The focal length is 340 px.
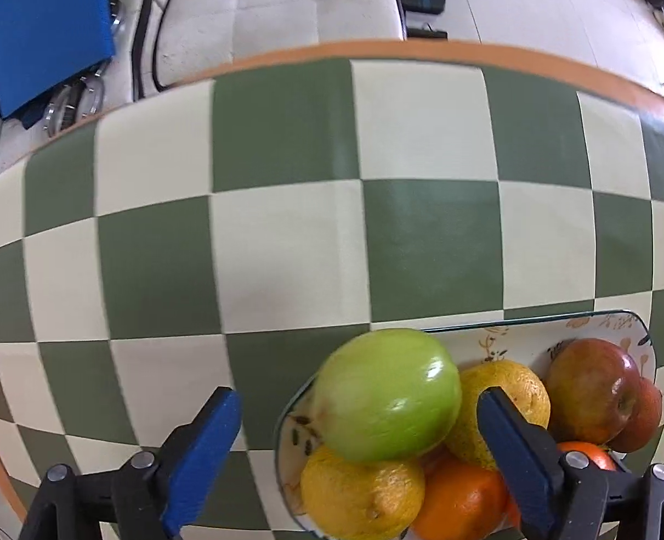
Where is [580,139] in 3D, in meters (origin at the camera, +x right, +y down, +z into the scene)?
(0.165, -0.094, 0.170)

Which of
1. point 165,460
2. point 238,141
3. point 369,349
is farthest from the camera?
point 238,141

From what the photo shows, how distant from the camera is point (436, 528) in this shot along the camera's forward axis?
0.131 meters

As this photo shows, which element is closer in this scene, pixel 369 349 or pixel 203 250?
pixel 369 349

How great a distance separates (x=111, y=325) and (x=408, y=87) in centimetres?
22.3

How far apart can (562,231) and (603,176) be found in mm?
62

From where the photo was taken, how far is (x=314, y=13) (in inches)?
17.59

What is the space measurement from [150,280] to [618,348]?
0.268 m

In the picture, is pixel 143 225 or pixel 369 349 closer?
pixel 369 349

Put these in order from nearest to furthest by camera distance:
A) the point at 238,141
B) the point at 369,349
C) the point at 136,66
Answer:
1. the point at 369,349
2. the point at 238,141
3. the point at 136,66

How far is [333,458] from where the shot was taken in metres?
0.130

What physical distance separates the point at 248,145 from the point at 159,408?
0.536 feet

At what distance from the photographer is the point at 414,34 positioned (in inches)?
33.63

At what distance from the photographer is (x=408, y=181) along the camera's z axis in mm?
171

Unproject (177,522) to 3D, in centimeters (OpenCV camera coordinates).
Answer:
(-4.0, 6.0, 5.9)

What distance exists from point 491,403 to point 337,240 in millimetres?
108

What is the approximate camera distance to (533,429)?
3.05 inches

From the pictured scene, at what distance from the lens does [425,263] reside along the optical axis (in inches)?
6.86

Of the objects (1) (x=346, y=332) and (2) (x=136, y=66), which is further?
(2) (x=136, y=66)

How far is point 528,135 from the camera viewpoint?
0.169 metres

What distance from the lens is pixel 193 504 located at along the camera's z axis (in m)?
0.070

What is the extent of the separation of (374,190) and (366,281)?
0.157 feet

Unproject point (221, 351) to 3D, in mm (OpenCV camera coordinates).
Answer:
(-61, 44, 175)
